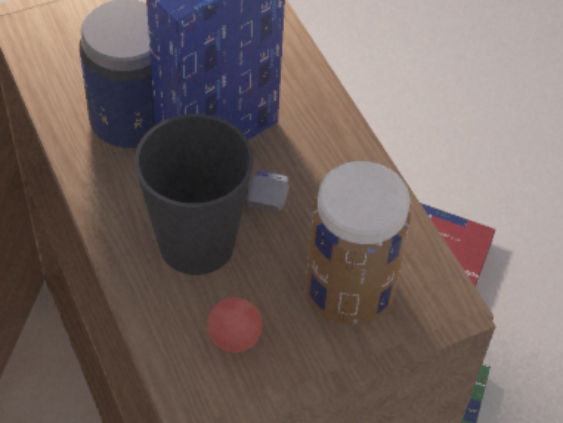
the plug seen at (268,193) camera depth: 93.3 cm
point-to-point distance the jar seen at (356,241)–the ball seen at (234,324): 11.3 cm
the point at (389,235) camera distance: 79.1 cm
the jar seen at (356,241) observed depth: 78.9 cm
shallower of the point at (11,246) and the box seen at (220,39): the box seen at (220,39)
the ball seen at (234,324) depth from viewpoint: 83.3 cm
camera-nearest of the point at (71,141) and the point at (185,389): the point at (185,389)
